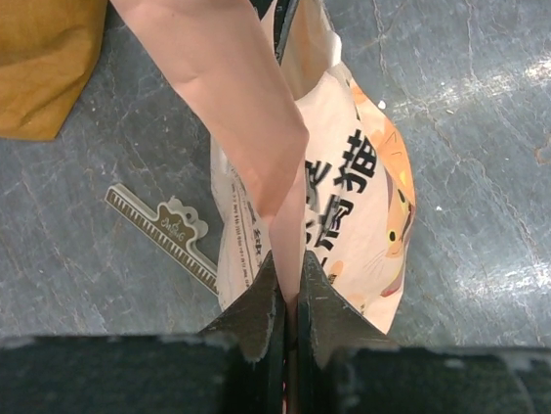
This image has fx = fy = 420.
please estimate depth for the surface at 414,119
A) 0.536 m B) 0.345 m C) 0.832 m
B) 0.345 m

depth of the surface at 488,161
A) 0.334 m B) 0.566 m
A) 0.334 m

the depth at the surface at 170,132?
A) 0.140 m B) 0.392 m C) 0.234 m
B) 0.392 m

